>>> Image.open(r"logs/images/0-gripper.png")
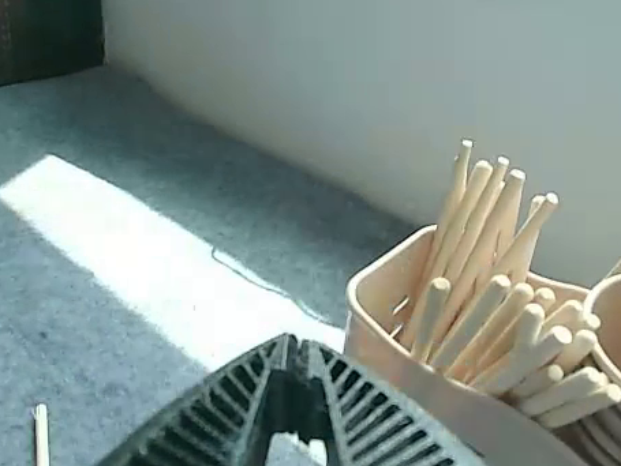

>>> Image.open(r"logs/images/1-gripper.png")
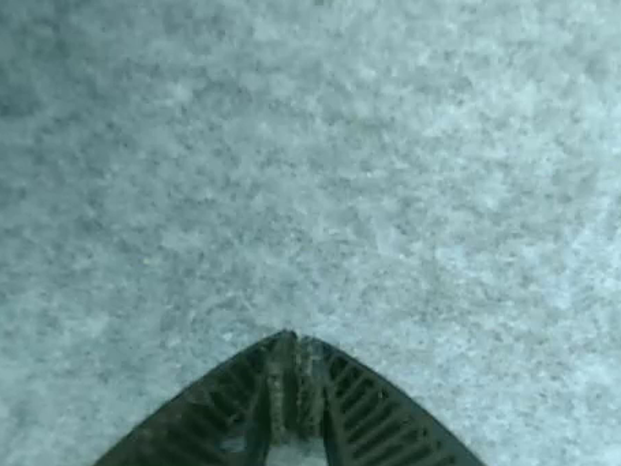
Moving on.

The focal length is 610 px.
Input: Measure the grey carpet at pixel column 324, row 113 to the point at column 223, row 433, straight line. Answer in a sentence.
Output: The segment joining the grey carpet at pixel column 324, row 113 and the point at column 223, row 433 has a length of 6.0 centimetres.
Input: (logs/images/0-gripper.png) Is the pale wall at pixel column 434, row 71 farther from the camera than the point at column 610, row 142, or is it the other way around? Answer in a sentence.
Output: From the camera's viewpoint, the farther of the pale wall at pixel column 434, row 71 and the point at column 610, row 142 is the pale wall at pixel column 434, row 71.
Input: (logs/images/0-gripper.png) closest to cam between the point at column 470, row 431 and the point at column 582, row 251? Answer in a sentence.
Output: Of the point at column 470, row 431 and the point at column 582, row 251, the camera is closer to the point at column 470, row 431.
